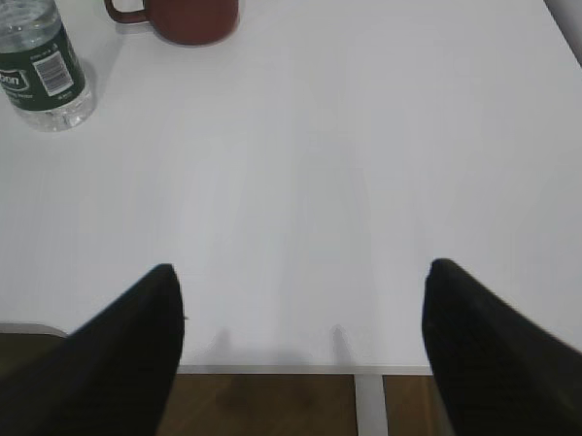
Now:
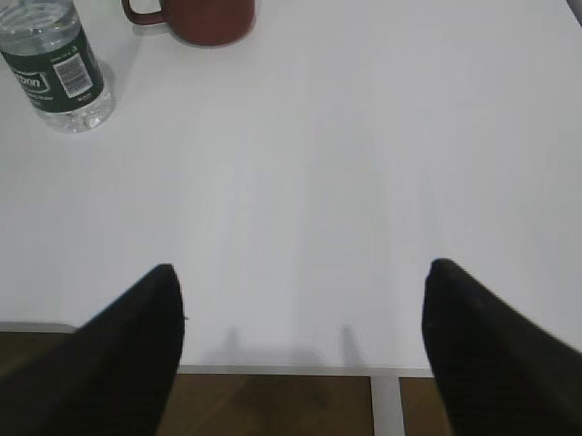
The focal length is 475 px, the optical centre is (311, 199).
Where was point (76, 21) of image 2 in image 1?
[56, 19]
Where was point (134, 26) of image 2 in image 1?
[116, 25]
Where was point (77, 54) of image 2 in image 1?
[57, 52]
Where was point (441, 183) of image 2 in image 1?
[426, 182]
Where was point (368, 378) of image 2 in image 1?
[352, 377]
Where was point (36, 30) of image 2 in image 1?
[16, 27]
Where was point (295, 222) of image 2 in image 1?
[281, 222]
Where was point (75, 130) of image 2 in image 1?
[55, 129]
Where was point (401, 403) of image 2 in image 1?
[388, 401]
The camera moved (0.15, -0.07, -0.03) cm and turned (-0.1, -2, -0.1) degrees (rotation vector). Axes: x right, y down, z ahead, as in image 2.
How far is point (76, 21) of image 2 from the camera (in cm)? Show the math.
Same point in image 1: (56, 19)
Lens distortion: small
Corrected for the turn = (56, 19) rotated by (0.1, 2, 0.1) degrees = (77, 21)
Shift in x = 77 - 76 = 1 px, too small to triangulate
Depth by eye ≈ 31.3 cm
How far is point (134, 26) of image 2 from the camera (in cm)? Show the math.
Same point in image 1: (116, 25)
Lens distortion: small
Corrected for the turn = (116, 25) rotated by (0.1, 2, 0.1) degrees = (135, 26)
Shift in x = 135 - 134 = 1 px, too small to triangulate
Depth by eye ≈ 45.4 cm
